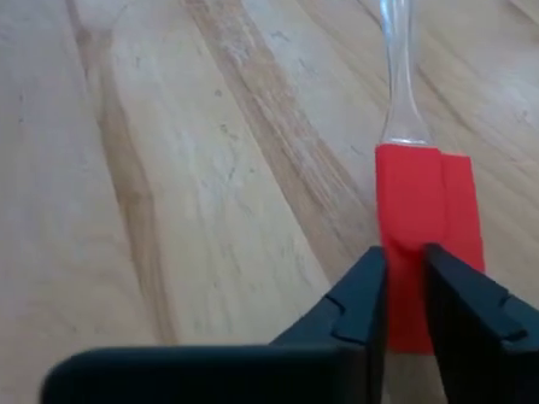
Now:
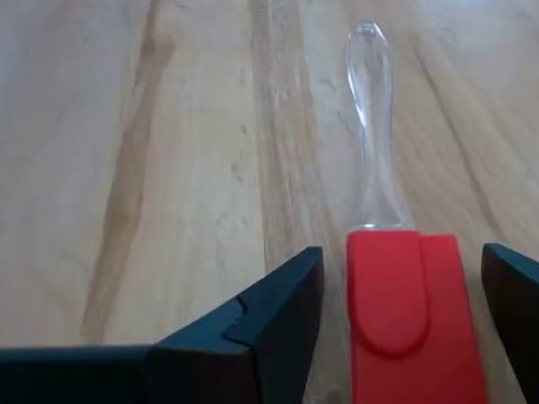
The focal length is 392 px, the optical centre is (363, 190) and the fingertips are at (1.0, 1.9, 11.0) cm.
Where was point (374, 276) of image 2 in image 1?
[402, 186]
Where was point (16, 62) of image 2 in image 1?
out of view
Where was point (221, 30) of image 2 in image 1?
[152, 5]
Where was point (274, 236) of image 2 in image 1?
[284, 174]
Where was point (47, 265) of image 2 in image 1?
[81, 252]
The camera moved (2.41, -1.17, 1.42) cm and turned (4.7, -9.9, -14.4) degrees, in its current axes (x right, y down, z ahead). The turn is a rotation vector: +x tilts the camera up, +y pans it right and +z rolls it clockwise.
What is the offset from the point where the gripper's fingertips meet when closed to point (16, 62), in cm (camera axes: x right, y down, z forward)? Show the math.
Match in image 1: out of view, so can't triangulate
Estimated depth ≈ 15.7 cm
Right of the camera ≈ -14.1 cm
Down from the camera ≈ -5.2 cm
From the fingertips = (right, down, depth) - fingertips = (-14.1, -5.2, 15.7) - (1.0, 1.9, 11.0) = (-15.1, -7.1, 4.7) cm
Between the fingers? no
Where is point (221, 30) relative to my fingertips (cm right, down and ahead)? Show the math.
Match in image 1: (152, 5)
Lens distortion: small
With the camera's turn undone = (152, 5) rotated by (-4.7, 9.9, 14.4) degrees = (280, 19)
Disparity in x = 280 - 221 = 59 px
Pixels from centre = 280 - 363 = -83 px
Depth = (focal length · move right - pixels from centre · move ahead) / disparity = (392 · 2.41 - (-83) · 1.42) / 59 = (944.72 - (-117.86)) / 59 = 1062.58 / 59 = 18.0 cm
Right of the camera = (x - centre x) · depth / focal length = (221 - 363) · 18.0 / 392 = -6.5 cm
Down from the camera = (y - centre y) · depth / focal length = (30 - 190) · 18.0 / 392 = -7.3 cm
From the fingertips = (right, down, depth) - fingertips = (-6.5, -7.3, 18.0) - (1.0, 1.9, 11.0) = (-7.5, -9.2, 7.0) cm
Between the fingers? no
